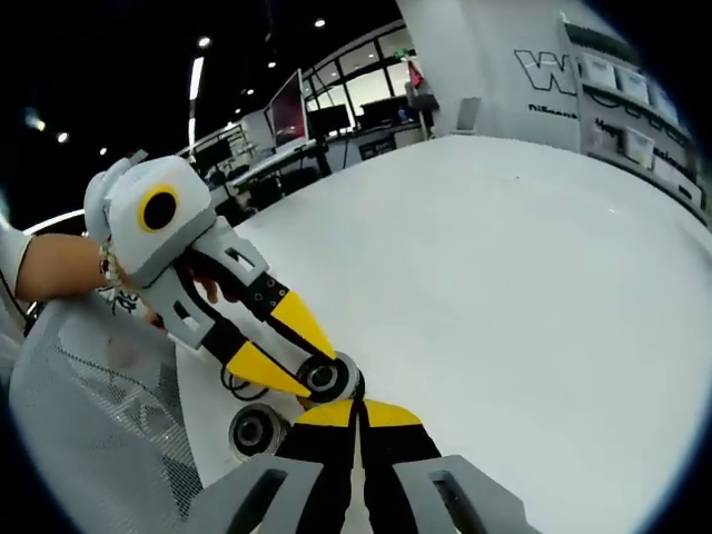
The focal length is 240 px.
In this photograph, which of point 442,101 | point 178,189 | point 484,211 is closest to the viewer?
point 178,189

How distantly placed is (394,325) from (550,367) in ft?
0.392

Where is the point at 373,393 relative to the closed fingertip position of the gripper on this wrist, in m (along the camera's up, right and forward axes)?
(-0.007, 0.005, 0.011)

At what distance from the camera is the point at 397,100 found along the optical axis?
1.960m

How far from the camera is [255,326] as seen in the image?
0.705ft

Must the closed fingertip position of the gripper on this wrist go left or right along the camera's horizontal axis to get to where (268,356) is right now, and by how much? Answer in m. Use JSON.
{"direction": "left", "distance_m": 0.055}

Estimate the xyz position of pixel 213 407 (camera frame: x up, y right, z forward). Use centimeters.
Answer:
(-10.5, -12.2, 15.0)

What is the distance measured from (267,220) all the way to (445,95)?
214.7 cm

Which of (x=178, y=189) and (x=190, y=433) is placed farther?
(x=190, y=433)

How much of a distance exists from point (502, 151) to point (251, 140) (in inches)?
164.80

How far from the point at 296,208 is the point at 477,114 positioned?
1.902 metres

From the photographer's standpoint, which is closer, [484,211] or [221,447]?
[221,447]

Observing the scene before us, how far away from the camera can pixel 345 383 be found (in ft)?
0.420

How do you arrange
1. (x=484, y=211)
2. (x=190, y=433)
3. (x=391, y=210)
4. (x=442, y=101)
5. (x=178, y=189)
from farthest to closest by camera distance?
(x=442, y=101)
(x=391, y=210)
(x=484, y=211)
(x=190, y=433)
(x=178, y=189)

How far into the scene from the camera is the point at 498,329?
0.469 feet

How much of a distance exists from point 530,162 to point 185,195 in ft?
2.111

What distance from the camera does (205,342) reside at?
0.375 feet

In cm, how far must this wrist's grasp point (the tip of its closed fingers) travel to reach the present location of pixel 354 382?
0.8

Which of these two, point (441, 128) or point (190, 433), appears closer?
point (190, 433)

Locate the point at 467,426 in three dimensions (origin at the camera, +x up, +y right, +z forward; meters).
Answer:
(-0.079, 0.061, 0.103)

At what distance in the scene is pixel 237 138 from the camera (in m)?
3.120

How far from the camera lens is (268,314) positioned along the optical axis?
0.135 m

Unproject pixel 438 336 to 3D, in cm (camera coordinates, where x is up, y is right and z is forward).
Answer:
(-3.7, 5.6, 15.5)

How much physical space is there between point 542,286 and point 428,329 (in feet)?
0.361

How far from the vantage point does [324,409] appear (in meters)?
0.089

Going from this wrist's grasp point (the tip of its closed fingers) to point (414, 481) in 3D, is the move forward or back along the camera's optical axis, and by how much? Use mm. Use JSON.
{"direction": "back", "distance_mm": 81}

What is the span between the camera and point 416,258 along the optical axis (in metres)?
0.228
